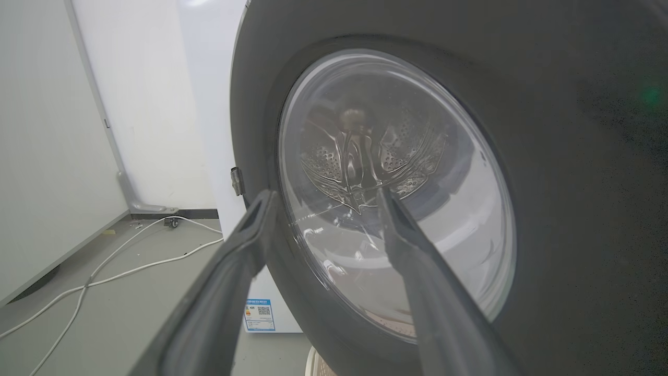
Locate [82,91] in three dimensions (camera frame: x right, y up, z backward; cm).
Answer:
(-92.4, 33.2, -90.9)

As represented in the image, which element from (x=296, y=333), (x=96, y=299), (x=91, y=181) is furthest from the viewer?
(x=91, y=181)

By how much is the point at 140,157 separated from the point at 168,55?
0.45 meters

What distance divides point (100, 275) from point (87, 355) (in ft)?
1.14

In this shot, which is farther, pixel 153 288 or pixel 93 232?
pixel 93 232

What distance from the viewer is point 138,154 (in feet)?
3.51

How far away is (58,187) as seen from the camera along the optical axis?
0.83m

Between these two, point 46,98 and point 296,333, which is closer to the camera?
point 296,333

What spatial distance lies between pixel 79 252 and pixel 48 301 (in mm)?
273

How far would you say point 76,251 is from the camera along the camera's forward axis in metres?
0.90

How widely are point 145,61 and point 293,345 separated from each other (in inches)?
42.28

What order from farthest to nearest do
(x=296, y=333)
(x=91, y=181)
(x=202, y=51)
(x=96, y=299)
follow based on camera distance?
(x=91, y=181), (x=96, y=299), (x=296, y=333), (x=202, y=51)

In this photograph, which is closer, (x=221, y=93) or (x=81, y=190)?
(x=221, y=93)

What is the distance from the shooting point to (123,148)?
1.06 m

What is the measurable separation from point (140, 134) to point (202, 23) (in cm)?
90.1

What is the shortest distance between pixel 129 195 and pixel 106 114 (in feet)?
1.16

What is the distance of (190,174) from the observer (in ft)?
3.62

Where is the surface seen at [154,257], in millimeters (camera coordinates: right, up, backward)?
(-671, -290, -956)

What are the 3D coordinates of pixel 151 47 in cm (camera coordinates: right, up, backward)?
(-65.1, 48.3, -90.1)

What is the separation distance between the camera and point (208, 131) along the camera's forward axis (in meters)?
0.43

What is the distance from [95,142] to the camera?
97.0 centimetres

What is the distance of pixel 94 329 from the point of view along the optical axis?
67.8 centimetres

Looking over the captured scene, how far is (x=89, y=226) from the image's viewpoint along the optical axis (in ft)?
3.11
